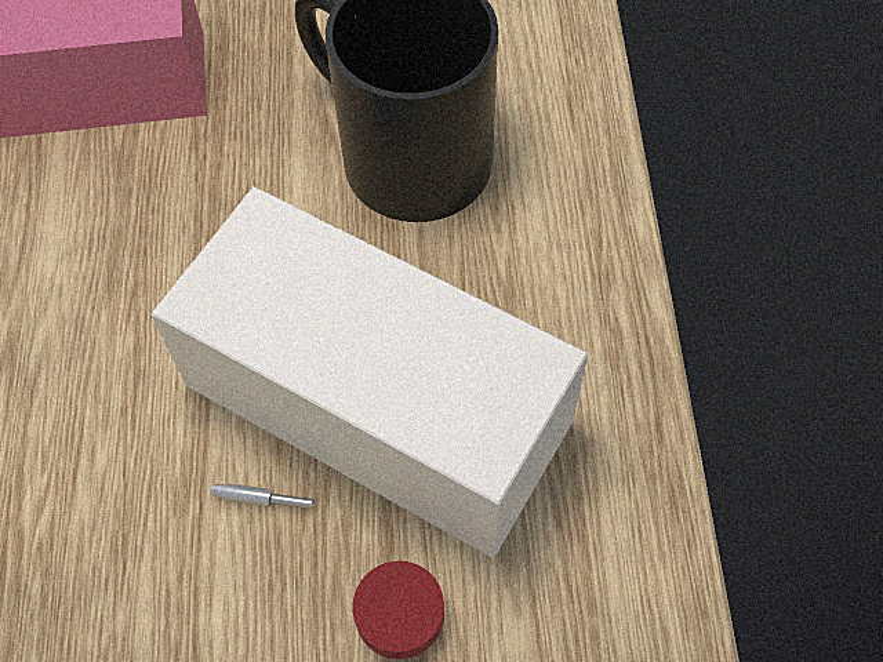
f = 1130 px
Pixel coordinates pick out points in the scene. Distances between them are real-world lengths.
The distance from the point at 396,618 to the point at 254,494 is 79 mm.
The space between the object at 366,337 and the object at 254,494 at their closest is 16 mm.
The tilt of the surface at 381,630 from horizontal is 0°.
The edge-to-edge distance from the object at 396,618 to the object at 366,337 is 20 mm.
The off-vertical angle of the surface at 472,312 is 90°.
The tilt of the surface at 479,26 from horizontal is 90°.
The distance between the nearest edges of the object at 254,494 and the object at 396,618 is 38 mm.
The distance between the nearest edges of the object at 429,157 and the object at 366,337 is 49 mm.
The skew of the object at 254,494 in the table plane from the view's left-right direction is 9°.
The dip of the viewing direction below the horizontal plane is 62°.
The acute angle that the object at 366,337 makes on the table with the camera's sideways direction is 30°.
